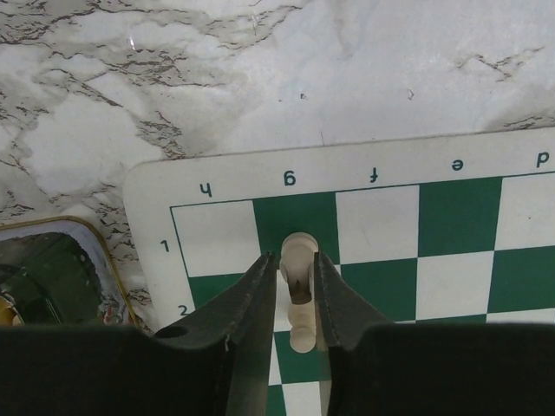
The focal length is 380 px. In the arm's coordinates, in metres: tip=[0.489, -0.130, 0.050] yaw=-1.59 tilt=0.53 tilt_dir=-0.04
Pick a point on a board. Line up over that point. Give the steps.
Board: at (510, 225)
Where the gripper would land: (294, 259)
Gap right in the image ≈ 0.100 m
Gap up in the image ≈ 0.004 m
Image right, in the arm's axes = (cos(yaw), sin(yaw)) = (cos(-1.59), sin(-1.59)) = (-0.019, -1.000)
Image up, in the arm's axes = (-sin(yaw), cos(yaw)) = (1.000, -0.019)
Move = gap right · image right + gap up · image up = 0.100 · (-0.019, -1.000) + 0.004 · (1.000, -0.019) = (0.002, -0.100) m
Goal = tip + move = (0.489, -0.130) + (0.002, -0.100) = (0.491, -0.230) m
Distance to move = √(0.002² + (-0.100)²) = 0.100 m
Lined up before moving (within 0.02 m)? 0.100 ≥ 0.02, so no
